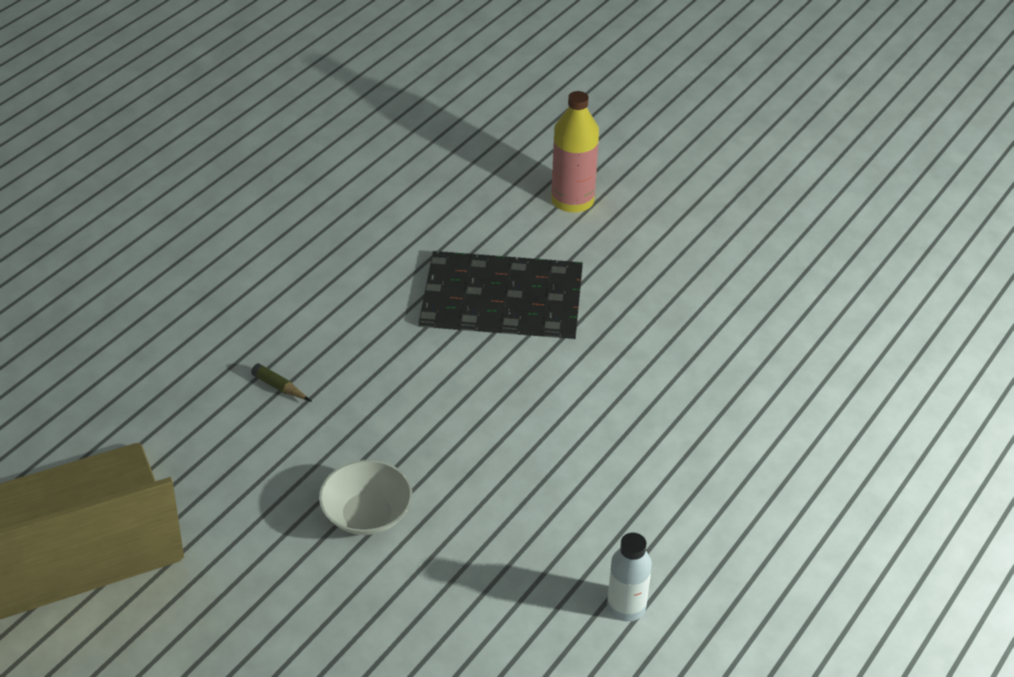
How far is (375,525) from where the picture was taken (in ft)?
6.569

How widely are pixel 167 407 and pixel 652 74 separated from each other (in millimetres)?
1061

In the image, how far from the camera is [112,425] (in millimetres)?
2123

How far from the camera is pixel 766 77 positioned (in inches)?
107.14

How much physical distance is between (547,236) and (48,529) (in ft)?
3.055

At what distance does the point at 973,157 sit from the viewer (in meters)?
2.570

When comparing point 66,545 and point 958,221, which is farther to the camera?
point 958,221

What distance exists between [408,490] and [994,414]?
806 mm

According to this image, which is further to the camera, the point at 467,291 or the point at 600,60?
the point at 600,60

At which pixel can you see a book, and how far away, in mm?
(502, 295), 2301 mm

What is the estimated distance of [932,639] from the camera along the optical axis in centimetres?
189.6

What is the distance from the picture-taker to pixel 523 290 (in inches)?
90.92

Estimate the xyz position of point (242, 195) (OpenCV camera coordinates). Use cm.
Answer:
(-41.2, -22.2, 247.3)

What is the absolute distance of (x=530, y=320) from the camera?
2.264m

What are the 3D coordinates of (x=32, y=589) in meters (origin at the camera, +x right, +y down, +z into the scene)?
(-0.557, 0.294, 1.868)

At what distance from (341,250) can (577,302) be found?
0.371 m

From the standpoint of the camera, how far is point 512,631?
189.5 centimetres

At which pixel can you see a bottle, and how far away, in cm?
[575, 156], 237.9 cm

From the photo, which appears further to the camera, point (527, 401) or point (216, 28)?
point (216, 28)
